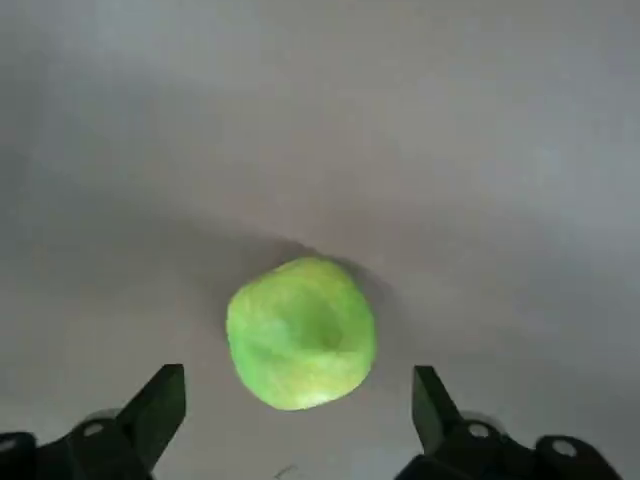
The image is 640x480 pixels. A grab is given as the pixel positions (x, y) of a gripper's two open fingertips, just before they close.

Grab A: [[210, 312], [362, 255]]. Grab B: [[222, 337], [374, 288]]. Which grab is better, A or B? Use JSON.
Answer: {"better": "B", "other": "slips"}

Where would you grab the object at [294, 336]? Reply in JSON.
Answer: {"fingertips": [[224, 311], [384, 343]]}

